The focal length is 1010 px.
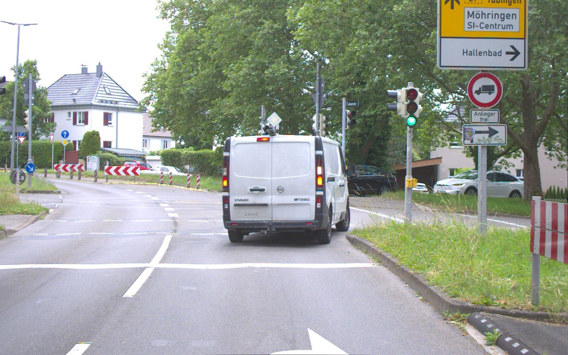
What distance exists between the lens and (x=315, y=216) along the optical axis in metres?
17.2

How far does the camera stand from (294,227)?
1719 cm

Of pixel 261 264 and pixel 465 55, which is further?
pixel 465 55

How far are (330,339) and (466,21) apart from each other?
9141 mm

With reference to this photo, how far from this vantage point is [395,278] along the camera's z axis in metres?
13.3

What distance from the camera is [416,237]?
16.5 metres

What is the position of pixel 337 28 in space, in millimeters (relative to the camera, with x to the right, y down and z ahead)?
(2131, -5598, 39180)

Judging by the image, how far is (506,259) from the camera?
13.4 metres

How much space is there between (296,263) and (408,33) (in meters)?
22.3

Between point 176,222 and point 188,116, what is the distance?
134ft

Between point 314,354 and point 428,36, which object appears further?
point 428,36

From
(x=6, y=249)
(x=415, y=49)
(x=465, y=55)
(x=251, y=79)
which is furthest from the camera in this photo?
(x=251, y=79)

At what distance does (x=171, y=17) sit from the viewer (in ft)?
218

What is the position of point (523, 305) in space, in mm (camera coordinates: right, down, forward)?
(2322, 1257, 9762)

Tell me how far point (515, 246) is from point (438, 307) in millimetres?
5838

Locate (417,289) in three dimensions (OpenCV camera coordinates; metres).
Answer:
(1.62, 1.37, 12.10)

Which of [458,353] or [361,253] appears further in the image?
[361,253]

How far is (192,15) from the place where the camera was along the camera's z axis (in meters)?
65.0

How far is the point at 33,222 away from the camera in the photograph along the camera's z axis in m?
23.8

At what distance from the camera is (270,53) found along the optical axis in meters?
52.1

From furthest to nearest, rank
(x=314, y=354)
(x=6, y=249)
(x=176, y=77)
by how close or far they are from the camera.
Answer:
(x=176, y=77), (x=6, y=249), (x=314, y=354)

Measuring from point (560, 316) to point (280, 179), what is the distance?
27.7ft

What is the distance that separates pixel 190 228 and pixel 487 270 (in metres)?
11.6
